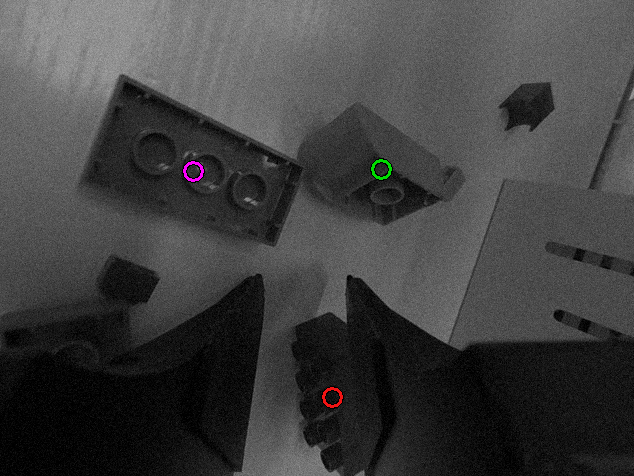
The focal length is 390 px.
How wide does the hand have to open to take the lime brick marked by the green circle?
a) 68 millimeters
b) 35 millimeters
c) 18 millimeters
b
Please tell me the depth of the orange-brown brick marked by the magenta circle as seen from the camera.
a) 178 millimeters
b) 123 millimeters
b
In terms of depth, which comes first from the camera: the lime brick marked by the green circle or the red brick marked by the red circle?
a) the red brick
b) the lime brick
b
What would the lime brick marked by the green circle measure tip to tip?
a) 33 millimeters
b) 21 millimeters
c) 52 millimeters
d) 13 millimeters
c
